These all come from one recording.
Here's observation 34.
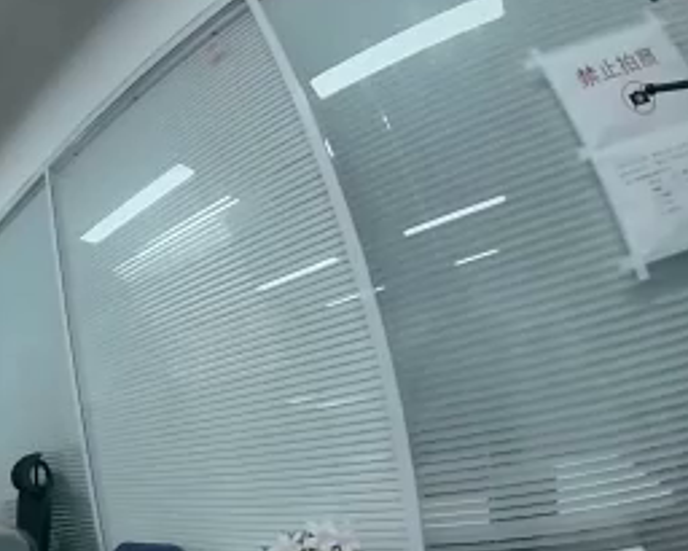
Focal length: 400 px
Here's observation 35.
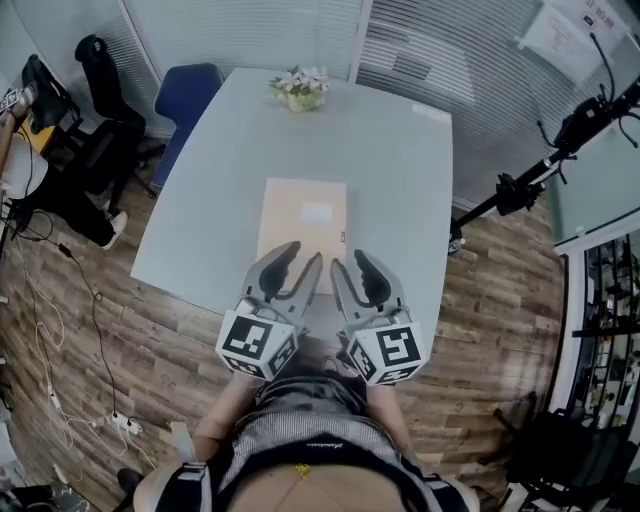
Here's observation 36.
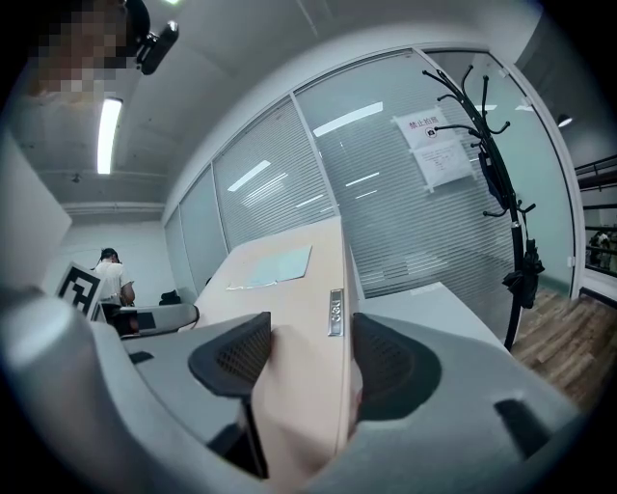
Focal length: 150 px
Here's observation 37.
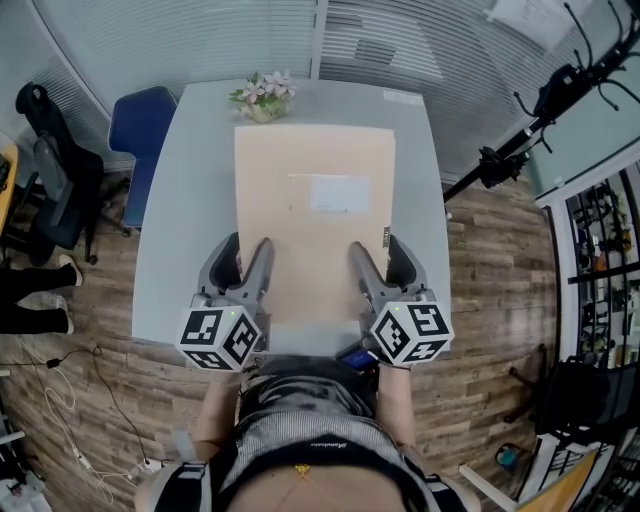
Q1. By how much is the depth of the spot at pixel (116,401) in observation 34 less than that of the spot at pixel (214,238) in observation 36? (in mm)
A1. 248 millimetres

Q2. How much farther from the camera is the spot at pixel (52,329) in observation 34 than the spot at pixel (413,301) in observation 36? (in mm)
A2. 730 millimetres

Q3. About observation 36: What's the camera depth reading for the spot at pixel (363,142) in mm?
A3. 718 millimetres

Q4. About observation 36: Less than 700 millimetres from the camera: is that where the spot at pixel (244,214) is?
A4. No

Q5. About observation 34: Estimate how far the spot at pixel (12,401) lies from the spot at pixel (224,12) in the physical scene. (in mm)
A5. 1809 millimetres

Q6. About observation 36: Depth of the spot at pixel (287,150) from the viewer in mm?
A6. 927 millimetres

